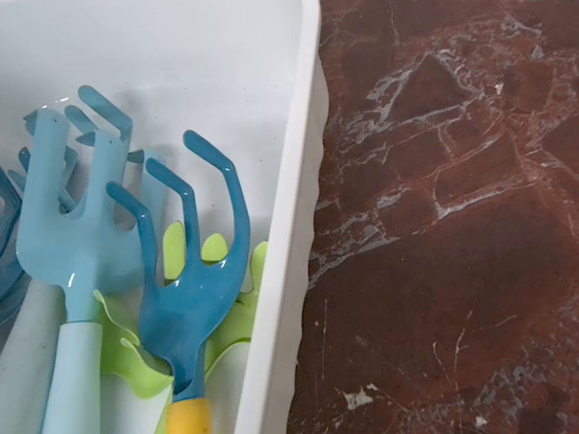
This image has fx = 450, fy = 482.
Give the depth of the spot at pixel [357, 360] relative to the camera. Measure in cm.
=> Maybe 20.3cm.
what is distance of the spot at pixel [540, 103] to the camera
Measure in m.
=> Roughly 0.220m from the viewpoint.
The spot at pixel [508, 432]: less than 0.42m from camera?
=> yes
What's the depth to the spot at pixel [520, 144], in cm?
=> Somewhere near 21.5cm.
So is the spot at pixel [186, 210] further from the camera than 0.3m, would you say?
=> no
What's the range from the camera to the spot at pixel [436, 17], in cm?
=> It's about 26.6cm away.
